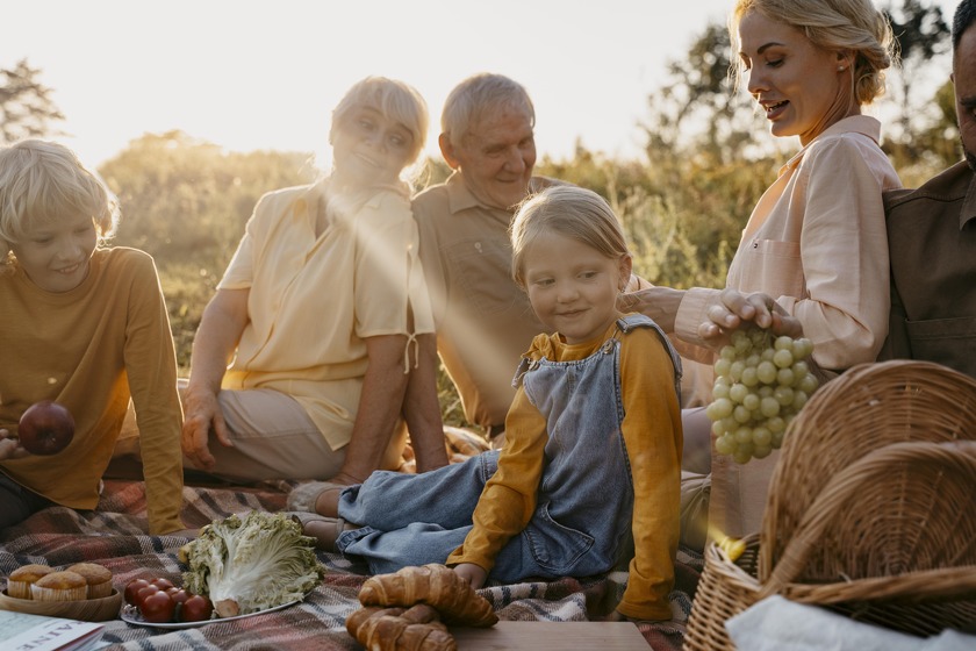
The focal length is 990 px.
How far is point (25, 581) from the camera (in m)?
2.83
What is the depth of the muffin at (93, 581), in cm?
292.4
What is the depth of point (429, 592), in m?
2.61
